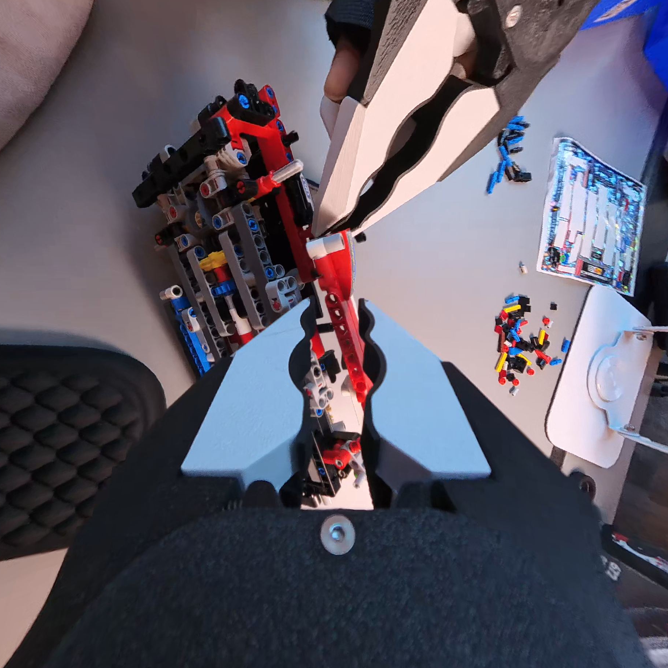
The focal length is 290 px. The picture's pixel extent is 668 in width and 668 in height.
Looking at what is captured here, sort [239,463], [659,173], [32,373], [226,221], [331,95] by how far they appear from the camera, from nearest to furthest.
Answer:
[239,463] → [331,95] → [226,221] → [32,373] → [659,173]

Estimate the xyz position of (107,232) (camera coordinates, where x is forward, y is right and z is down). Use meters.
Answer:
(0.204, -0.154, -0.070)

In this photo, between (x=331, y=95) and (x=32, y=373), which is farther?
(x=32, y=373)

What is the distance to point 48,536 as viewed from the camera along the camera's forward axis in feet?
0.61

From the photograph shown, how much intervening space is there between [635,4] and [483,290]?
39.3 centimetres

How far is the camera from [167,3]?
206 mm

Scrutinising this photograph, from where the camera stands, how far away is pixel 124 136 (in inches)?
8.01

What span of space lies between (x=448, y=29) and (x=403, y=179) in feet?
0.17

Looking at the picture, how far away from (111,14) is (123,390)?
0.826ft

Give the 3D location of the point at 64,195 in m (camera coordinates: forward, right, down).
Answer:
(0.195, -0.176, -0.092)

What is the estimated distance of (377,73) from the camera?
106 millimetres

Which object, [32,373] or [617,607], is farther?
[32,373]

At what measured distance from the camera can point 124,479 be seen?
0.06 m

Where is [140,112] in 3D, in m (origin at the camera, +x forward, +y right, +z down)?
(0.205, -0.135, -0.156)

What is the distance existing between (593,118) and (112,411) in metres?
0.60

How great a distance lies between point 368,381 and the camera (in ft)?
0.51

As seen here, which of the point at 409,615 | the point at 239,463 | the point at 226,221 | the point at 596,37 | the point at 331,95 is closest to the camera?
the point at 409,615

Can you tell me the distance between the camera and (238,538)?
0.05 m

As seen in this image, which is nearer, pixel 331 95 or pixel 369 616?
pixel 369 616

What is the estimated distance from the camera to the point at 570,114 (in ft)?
1.15

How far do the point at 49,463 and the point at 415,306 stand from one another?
29.6 centimetres

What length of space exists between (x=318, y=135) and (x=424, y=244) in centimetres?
13.8

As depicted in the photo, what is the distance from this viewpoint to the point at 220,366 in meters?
0.09
